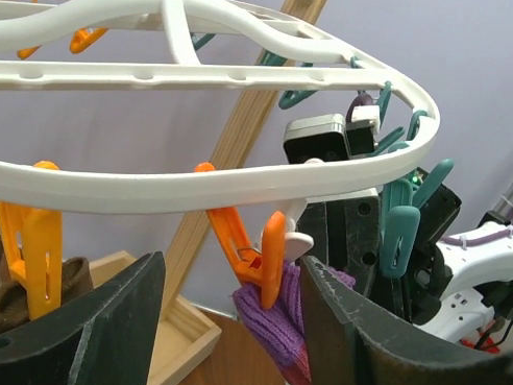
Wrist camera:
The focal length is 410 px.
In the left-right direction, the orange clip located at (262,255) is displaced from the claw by 13 millimeters right.
